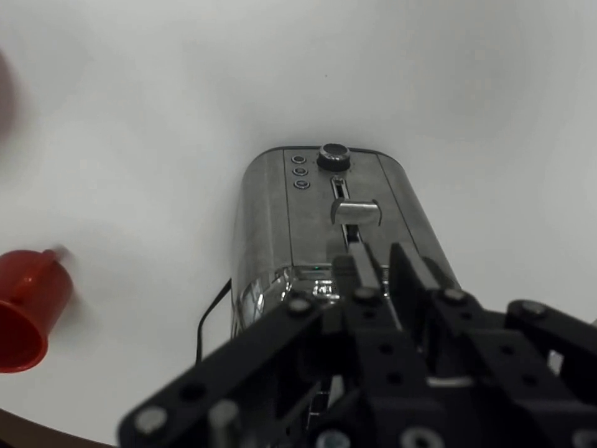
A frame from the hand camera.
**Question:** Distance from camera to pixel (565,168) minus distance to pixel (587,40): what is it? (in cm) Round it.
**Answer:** Approx. 6 centimeters

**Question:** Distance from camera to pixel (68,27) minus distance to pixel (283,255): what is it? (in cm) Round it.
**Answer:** Approx. 6 centimeters

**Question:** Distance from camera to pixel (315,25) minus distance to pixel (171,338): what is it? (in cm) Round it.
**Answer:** Approx. -16 centimeters

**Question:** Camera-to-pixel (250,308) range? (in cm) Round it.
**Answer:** Approx. 29 centimeters

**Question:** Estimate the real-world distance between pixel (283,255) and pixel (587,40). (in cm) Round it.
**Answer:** Approx. 32 centimeters

